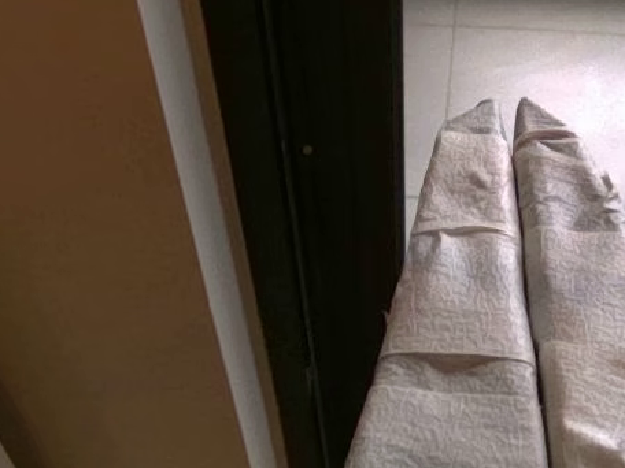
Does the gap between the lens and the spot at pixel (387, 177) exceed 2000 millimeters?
nope
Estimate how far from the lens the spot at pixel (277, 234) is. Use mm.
680
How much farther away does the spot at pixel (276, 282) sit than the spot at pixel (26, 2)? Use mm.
256
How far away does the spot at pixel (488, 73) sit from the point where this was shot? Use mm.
1712
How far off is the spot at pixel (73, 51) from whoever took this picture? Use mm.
482
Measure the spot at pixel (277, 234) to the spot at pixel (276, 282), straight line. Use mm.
55
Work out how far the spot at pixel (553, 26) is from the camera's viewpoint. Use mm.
1779
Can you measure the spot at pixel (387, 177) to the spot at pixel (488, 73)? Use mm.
1075
